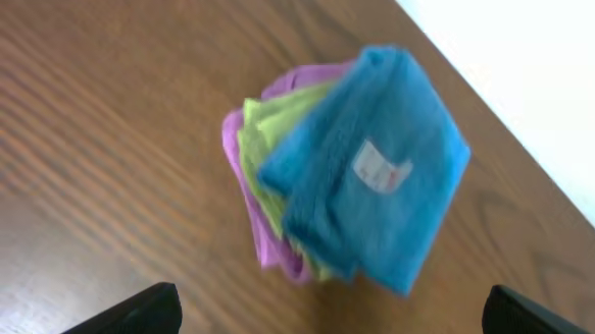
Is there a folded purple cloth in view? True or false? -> true
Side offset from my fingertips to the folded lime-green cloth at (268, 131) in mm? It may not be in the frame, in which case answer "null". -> left: 40
